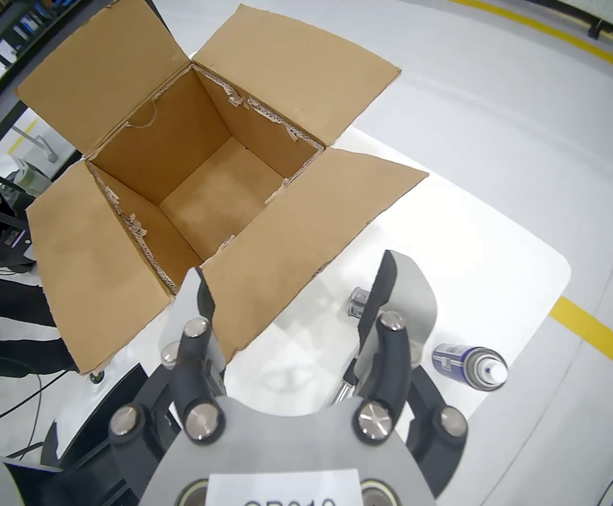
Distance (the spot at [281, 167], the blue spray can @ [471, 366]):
15.0 in
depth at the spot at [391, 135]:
44.5 in
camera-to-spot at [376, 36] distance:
54.7 in
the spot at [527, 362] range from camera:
30.2 in
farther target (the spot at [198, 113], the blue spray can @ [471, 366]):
the spot at [198, 113]
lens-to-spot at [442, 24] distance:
52.7 in
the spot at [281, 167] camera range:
15.9 in
